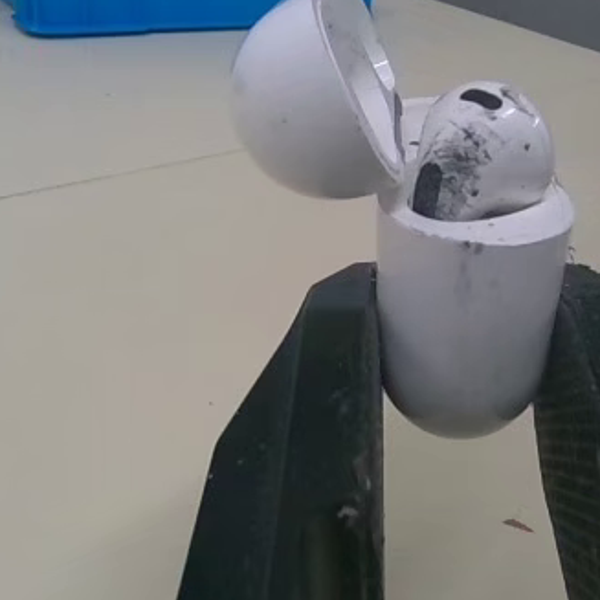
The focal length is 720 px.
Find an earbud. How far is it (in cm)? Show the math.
Pixel: (487, 147)
Edge pixels: (419, 152), (553, 152)
Apparent size = 553 - 419 = 134 px
True size ≈ 1.4 cm
Depth = focal length × true size / apparent size = 720 × 1.4 / 134 = 7.5 cm
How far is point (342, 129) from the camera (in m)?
0.069
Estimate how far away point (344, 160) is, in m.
0.071
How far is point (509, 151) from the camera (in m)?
0.071
